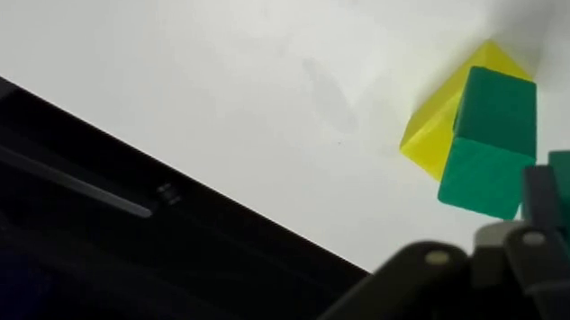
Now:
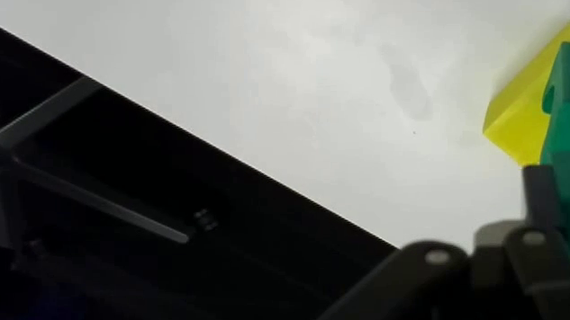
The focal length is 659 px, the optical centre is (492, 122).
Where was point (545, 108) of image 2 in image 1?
[453, 130]
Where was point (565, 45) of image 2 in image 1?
[474, 69]
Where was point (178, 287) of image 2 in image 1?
[143, 260]
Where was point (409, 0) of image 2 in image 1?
[328, 17]
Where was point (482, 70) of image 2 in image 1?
[402, 85]
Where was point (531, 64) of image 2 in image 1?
[447, 83]
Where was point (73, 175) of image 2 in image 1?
[31, 150]
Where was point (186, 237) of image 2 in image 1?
[149, 212]
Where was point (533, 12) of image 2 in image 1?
[450, 31]
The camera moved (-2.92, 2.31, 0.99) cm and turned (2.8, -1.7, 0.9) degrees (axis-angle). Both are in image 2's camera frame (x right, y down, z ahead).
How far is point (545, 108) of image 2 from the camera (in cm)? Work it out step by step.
Same point in image 1: (453, 130)
Lens distortion: small
With the camera's turn undone = (453, 130) rotated by (-2.8, 1.7, -0.9) degrees = (473, 163)
Parallax in x = 473 - 545 = -72 px
Pixels from centre = 473 - 492 = -19 px
Depth = (focal length · move right - pixels from centre · move ahead) / parallax = (659 · (-2.92) - (-19) · 0.99) / (-72) = (-1924.28 - (-18.81)) / (-72) = -1905.47 / (-72) = 26.5 cm
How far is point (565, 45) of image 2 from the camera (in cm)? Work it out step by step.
Same point in image 1: (474, 69)
Lens distortion: small
With the camera's turn undone = (474, 69) rotated by (-2.8, 1.7, -0.9) degrees = (493, 101)
Parallax in x = 493 - 565 = -72 px
Pixels from centre = 493 - 492 = 1 px
Depth = (focal length · move right - pixels from centre · move ahead) / parallax = (659 · (-2.92) - 1 · 0.99) / (-72) = (-1924.28 - 0.99) / (-72) = -1925.27 / (-72) = 26.7 cm
